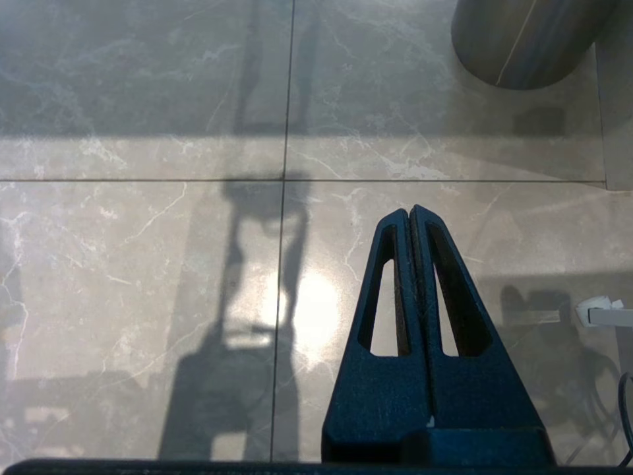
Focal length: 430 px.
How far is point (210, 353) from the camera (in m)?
0.621
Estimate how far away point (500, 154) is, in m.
0.649
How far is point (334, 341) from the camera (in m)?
0.619
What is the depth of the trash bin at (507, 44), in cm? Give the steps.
Real size ~ 19.5 cm
Edge pixels: (453, 44), (590, 44)
Apparent size = 590 - 453 = 137 px
Distance from the camera = focal length * real size / apparent size = 430 * 19.5 / 137 = 61.2 cm
